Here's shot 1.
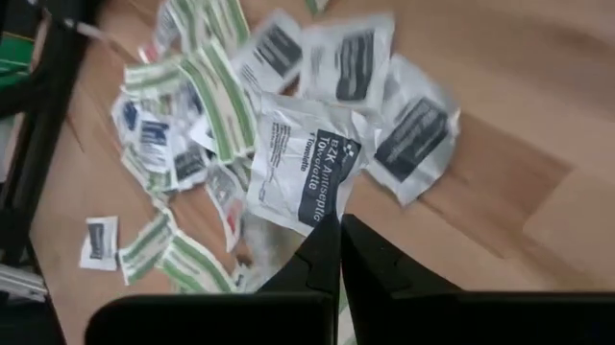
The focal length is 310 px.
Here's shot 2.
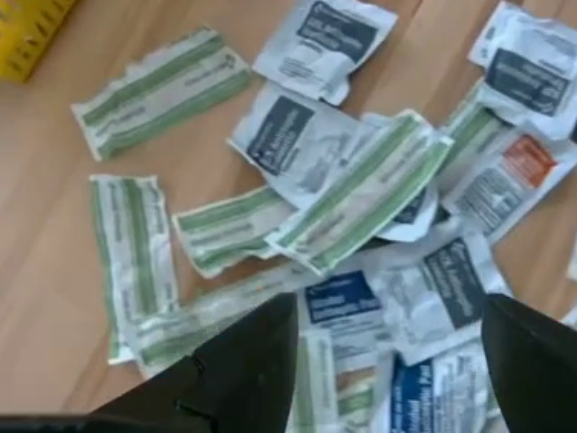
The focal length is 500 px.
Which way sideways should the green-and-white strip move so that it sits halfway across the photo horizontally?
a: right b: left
a: right

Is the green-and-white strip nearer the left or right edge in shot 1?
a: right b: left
b: left

